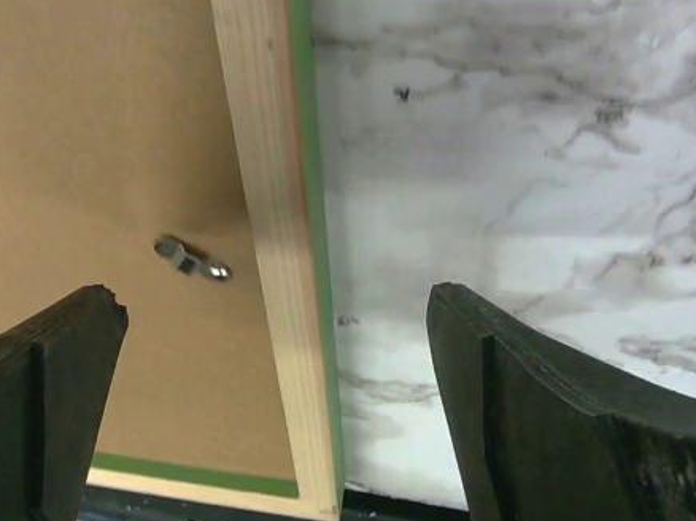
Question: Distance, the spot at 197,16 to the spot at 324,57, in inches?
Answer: 1.2 in

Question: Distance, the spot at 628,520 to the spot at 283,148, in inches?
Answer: 3.7 in

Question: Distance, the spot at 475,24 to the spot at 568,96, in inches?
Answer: 1.0 in

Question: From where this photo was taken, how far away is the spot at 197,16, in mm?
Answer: 126 mm

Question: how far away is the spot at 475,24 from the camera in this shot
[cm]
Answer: 12.9 cm

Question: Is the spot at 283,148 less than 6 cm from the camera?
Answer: no

